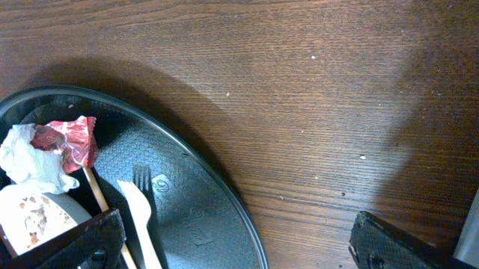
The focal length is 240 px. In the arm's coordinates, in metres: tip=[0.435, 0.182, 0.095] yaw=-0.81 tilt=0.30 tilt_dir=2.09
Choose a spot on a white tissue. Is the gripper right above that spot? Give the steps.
White tissue: pixel (31, 164)
Going straight down, the gripper lands at: (276, 134)
Offset right in the image ≈ -0.236 m
Offset up in the image ≈ -0.048 m
Image right, in the arm's axes = (cos(yaw), sin(yaw)) = (cos(-0.81), sin(-0.81)) = (0.689, -0.724)
Image up, in the arm's axes = (-sin(yaw), cos(yaw)) = (0.724, 0.689)
Move = offset right × image right + offset up × image up = -0.236 × (0.689, -0.724) + (-0.048) × (0.724, 0.689) = (-0.197, 0.138) m
Goal = tip + move = (0.435, 0.182) + (-0.197, 0.138) = (0.238, 0.320) m
Length of the move = √((-0.197)² + 0.138²) = 0.241 m
Lined up (within 0.02 m)? 0.241 ≥ 0.02, so no
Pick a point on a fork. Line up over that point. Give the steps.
Fork: pixel (140, 209)
Going straight down, the gripper lands at: (276, 134)
Offset right in the image ≈ -0.136 m
Offset up in the image ≈ -0.098 m
Image right, in the arm's axes = (cos(yaw), sin(yaw)) = (cos(-0.81), sin(-0.81)) = (0.689, -0.724)
Image up, in the arm's axes = (-sin(yaw), cos(yaw)) = (0.724, 0.689)
Move = offset right × image right + offset up × image up = -0.136 × (0.689, -0.724) + (-0.098) × (0.724, 0.689) = (-0.165, 0.031) m
Goal = tip + move = (0.435, 0.182) + (-0.165, 0.031) = (0.270, 0.213) m
Length of the move = √((-0.165)² + 0.031²) = 0.168 m
Already lined up (within 0.02 m)? 0.168 ≥ 0.02, so no
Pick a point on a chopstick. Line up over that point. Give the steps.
Chopstick: pixel (90, 176)
Going straight down, the gripper lands at: (276, 134)
Offset right in the image ≈ -0.191 m
Offset up in the image ≈ -0.068 m
Image right, in the arm's axes = (cos(yaw), sin(yaw)) = (cos(-0.81), sin(-0.81)) = (0.689, -0.724)
Image up, in the arm's axes = (-sin(yaw), cos(yaw)) = (0.724, 0.689)
Move = offset right × image right + offset up × image up = -0.191 × (0.689, -0.724) + (-0.068) × (0.724, 0.689) = (-0.181, 0.091) m
Goal = tip + move = (0.435, 0.182) + (-0.181, 0.091) = (0.254, 0.273) m
Length of the move = √((-0.181)² + 0.091²) = 0.203 m
Already lined up (within 0.02 m)? 0.203 ≥ 0.02, so no
